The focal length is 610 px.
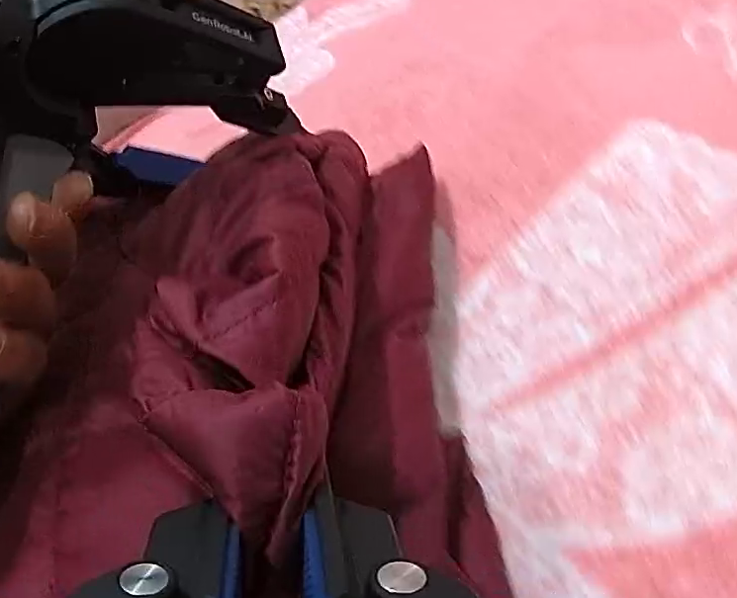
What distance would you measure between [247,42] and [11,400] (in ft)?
0.433

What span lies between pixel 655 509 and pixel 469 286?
0.382ft

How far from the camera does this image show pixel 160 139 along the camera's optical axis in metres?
0.673

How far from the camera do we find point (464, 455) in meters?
0.180

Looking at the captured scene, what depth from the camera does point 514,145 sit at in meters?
0.288

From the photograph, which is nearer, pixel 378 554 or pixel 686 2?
pixel 378 554

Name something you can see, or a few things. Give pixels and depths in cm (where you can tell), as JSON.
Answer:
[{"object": "jacket", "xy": [260, 318]}, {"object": "pink blanket", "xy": [715, 289], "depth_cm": 17.0}]

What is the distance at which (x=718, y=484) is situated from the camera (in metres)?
0.133

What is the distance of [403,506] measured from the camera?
0.152 m

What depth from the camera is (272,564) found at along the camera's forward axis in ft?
0.341

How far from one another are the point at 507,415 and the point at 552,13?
316mm

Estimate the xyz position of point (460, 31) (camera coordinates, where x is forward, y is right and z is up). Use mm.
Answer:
(449, 78, 210)

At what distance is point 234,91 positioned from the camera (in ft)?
0.674

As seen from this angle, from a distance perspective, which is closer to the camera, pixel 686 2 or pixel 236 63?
pixel 236 63

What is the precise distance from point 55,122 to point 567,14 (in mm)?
337

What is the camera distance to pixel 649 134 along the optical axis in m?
0.235

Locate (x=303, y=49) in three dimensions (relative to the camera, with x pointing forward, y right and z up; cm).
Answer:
(65.7, -6.8, 28.5)

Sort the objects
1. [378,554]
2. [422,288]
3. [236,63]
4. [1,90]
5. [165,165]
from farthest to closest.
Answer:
[165,165], [422,288], [236,63], [1,90], [378,554]
